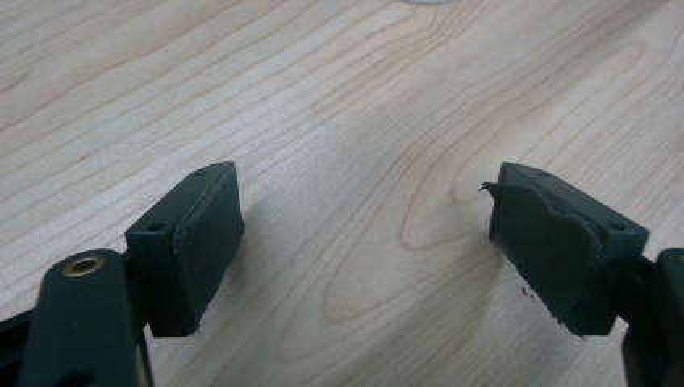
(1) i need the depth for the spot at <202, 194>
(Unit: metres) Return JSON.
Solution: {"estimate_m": 0.078}
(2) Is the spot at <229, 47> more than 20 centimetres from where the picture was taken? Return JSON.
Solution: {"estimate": false}
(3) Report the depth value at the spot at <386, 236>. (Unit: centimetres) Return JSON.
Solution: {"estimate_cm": 10.7}
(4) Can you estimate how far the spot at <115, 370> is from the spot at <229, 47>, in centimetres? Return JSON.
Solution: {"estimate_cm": 11.6}
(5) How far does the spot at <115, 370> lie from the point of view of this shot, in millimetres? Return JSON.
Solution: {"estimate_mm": 45}
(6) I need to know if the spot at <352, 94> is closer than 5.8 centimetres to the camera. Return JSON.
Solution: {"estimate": false}
